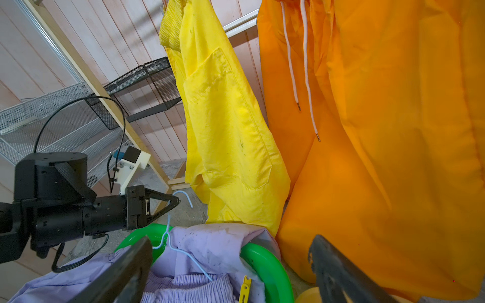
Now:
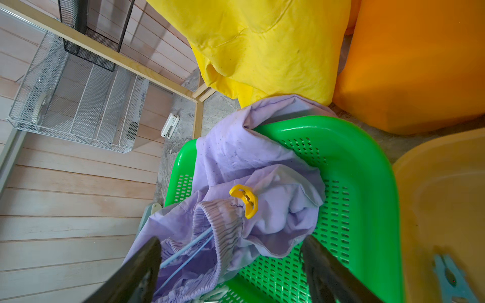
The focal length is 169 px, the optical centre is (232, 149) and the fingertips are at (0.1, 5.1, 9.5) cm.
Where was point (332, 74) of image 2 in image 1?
[277, 221]
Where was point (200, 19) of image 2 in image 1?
[218, 163]
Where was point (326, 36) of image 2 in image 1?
[277, 201]
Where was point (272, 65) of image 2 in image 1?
[247, 203]
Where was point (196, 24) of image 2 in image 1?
[214, 164]
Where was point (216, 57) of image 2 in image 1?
[213, 179]
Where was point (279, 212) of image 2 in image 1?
out of view
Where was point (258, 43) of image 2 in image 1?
[244, 189]
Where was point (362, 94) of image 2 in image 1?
[288, 243]
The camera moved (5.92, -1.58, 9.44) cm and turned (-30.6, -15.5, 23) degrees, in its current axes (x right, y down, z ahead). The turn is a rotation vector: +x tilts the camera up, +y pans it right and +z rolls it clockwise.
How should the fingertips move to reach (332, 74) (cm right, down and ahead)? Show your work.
In image 1: (277, 221)
Lens distortion: small, but non-square pixels can throw off triangulation
Estimated depth ≈ 18.9 cm
Right of the camera ≈ 11.2 cm
Down from the camera ≈ -7.8 cm
From the fingertips = (right, down, depth) - fingertips = (11.2, -7.8, 18.9) - (0.1, 5.1, 9.5) = (11.1, -12.9, 9.4) cm
Between the fingers? no
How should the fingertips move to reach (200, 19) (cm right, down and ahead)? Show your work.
In image 1: (218, 163)
Lens distortion: small
With the camera's turn undone = (218, 163) rotated by (30.6, 15.5, -23) degrees = (252, 64)
Disparity in x = 252 - 200 = 52 px
Pixels from centre = 252 - 232 = 20 px
Depth = (focal length · move right - pixels from centre · move ahead) / disparity = (169 · 5.92 - 20 · 9.44) / 52 = (1000.48 - 188.8) / 52 = 811.68 / 52 = 15.6 cm
Right of the camera ≈ -2.9 cm
Down from the camera ≈ -11.2 cm
From the fingertips = (right, down, depth) - fingertips = (-2.9, -11.2, 15.6) - (0.1, 5.1, 9.5) = (-3.0, -16.3, 6.1) cm
Between the fingers? no
